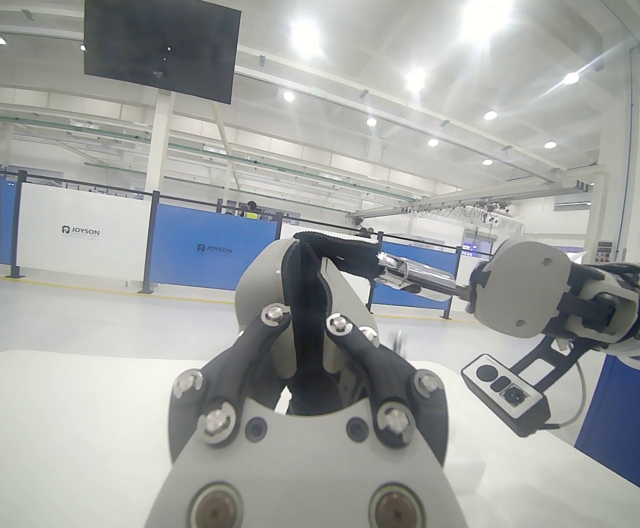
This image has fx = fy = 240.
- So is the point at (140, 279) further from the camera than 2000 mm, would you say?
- Yes.
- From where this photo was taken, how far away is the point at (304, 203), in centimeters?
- It's about 591.1 cm away.
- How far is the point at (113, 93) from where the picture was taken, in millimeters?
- Depth: 3480 mm.
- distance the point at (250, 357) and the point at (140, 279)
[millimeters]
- Somewhere around 3415 mm.
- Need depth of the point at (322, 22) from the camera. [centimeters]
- Somewhere near 305.3 cm.
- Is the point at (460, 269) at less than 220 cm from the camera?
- No.
